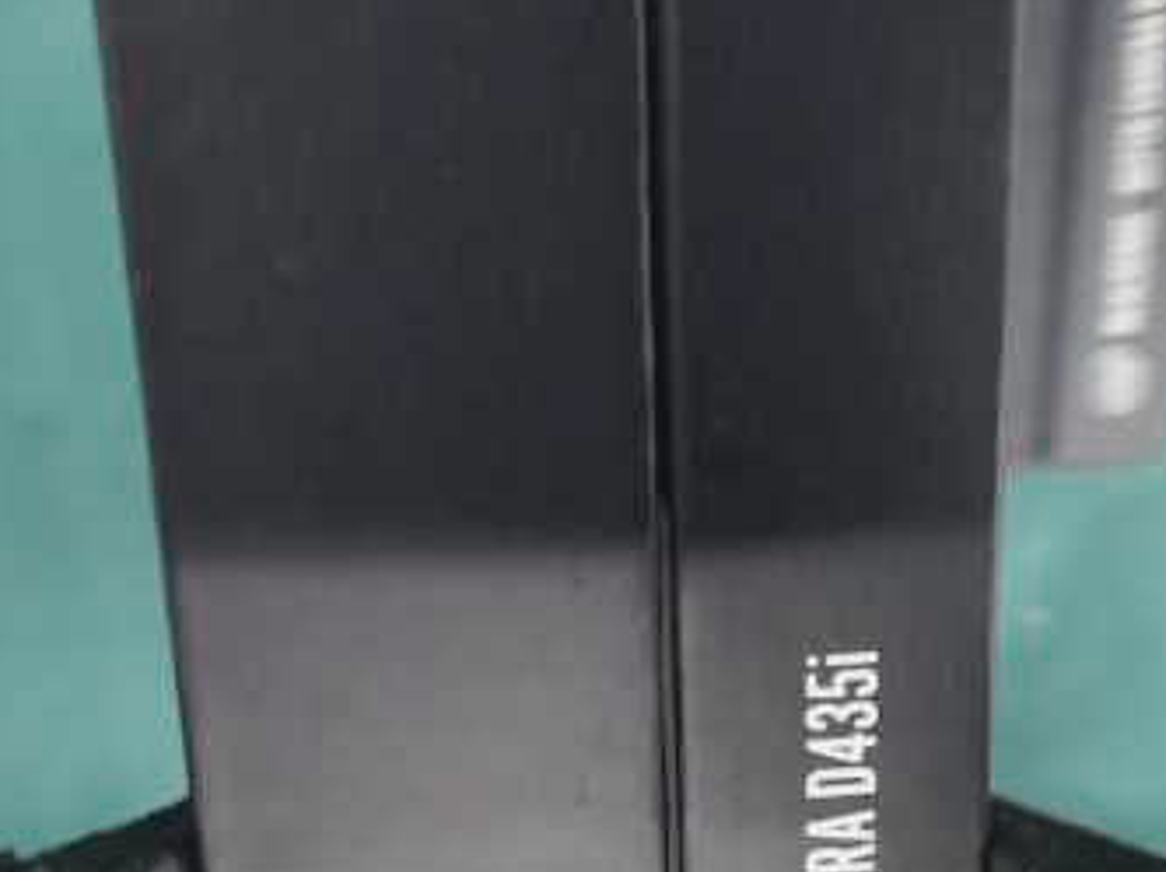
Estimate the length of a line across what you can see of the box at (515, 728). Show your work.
Actual span ≈ 5.3 cm
Endpoints: (187, 728), (992, 728)
Apparent span = 992 - 187 = 805 px
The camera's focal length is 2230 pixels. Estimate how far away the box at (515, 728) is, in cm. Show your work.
Distance from the camera = focal length × actual span / apparent span = 2230 × 5.3 / 805 = 14.7 cm
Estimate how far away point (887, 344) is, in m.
0.137
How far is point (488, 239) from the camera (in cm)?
13.4
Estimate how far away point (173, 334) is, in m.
0.136
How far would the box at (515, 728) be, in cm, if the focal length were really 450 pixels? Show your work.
Distance from the camera = focal length × actual span / apparent span = 450 × 5.3 / 805 = 3.0 cm
